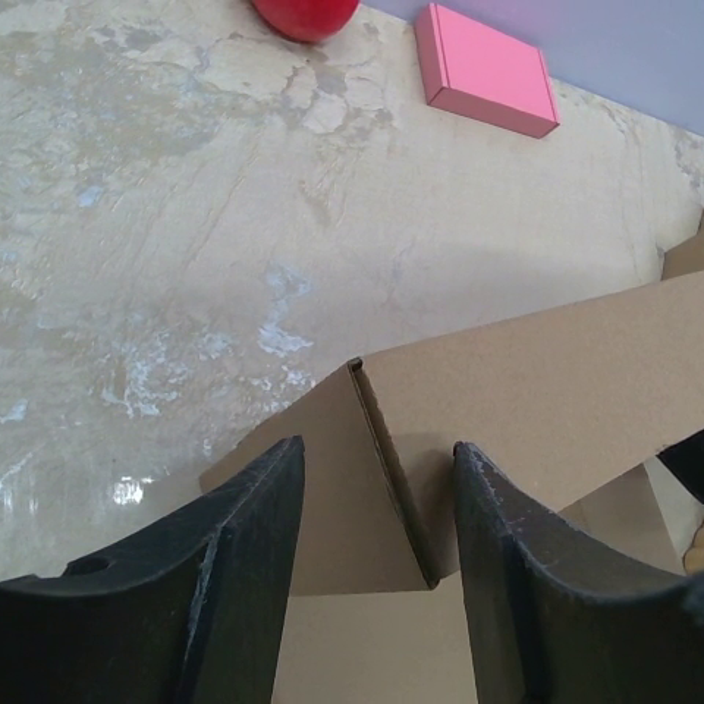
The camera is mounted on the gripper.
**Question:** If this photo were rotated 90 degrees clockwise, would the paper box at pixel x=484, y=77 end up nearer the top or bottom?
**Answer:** Bottom.

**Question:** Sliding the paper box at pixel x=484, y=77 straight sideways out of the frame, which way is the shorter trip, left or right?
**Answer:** Right.

